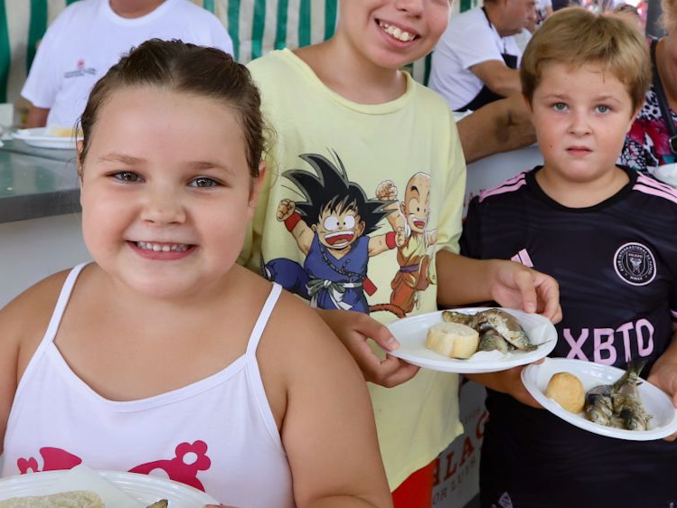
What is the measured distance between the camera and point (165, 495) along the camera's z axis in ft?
3.67

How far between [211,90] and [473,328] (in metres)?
0.81

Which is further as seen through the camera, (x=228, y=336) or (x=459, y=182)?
(x=459, y=182)

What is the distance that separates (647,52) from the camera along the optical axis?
1.94 m

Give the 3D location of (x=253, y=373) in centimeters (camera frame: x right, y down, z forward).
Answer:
(-13, 19, 128)

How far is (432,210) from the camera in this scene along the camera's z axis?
1.87 m

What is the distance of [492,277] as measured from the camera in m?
1.83

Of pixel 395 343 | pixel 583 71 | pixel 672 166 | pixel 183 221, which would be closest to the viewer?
pixel 183 221

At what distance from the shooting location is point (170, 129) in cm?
120

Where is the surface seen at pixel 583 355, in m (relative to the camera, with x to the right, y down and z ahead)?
(0.63, 0.26, 1.87)

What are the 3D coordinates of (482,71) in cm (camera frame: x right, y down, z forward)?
(103, -131, 536)

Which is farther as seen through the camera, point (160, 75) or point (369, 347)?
point (369, 347)

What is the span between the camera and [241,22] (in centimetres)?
633

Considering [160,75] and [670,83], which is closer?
[160,75]

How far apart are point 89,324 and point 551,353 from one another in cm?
113

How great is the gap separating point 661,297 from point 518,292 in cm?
40

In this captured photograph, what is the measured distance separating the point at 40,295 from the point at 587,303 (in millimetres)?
1221

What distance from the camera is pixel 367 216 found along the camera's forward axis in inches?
67.5

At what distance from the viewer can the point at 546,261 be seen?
1894 millimetres

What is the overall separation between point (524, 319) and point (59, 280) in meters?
0.98

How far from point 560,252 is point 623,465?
0.55m

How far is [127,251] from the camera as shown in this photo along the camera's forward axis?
1.20m

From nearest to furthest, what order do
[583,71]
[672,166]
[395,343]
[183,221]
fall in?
[183,221], [395,343], [583,71], [672,166]
